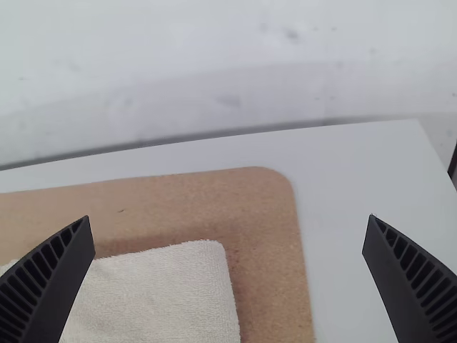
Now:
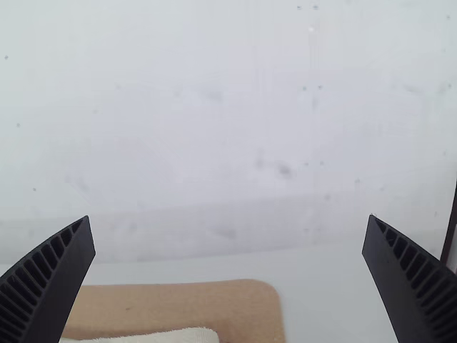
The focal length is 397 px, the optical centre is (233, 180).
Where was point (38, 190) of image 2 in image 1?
[24, 79]
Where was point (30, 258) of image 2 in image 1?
on the gripper
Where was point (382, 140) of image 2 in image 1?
[397, 12]
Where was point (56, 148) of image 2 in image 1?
[40, 34]
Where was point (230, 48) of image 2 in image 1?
out of view
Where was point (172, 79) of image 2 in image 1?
out of view
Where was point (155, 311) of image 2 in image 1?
[151, 213]
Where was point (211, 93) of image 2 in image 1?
out of view
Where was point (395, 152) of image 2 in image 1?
[411, 26]
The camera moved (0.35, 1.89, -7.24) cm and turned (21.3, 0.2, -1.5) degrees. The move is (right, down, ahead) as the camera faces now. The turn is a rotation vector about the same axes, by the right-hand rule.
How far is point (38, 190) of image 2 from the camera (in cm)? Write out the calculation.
Same point in image 1: (24, 79)
Lens distortion: too large to triangulate
Estimated depth ≈ 79.7 cm
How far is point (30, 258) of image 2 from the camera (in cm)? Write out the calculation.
Same point in image 1: it moves with the camera, so can't triangulate
Estimated depth ≈ 10.0 cm
